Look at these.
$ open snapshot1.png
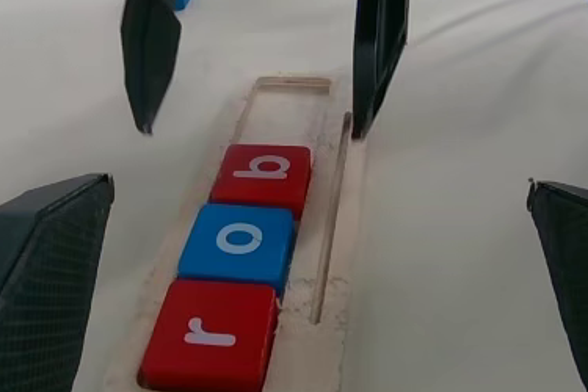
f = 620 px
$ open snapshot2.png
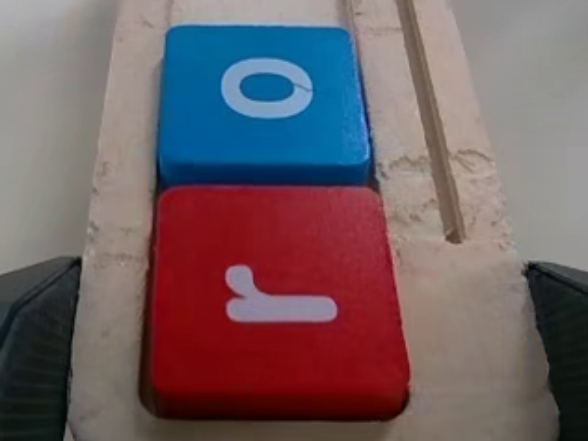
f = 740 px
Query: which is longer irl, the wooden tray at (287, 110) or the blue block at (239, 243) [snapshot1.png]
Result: The wooden tray.
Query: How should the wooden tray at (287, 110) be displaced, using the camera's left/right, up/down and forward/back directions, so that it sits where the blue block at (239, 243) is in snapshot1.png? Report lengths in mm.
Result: Left: 15 mm, then down: 44 mm, then back: 61 mm.
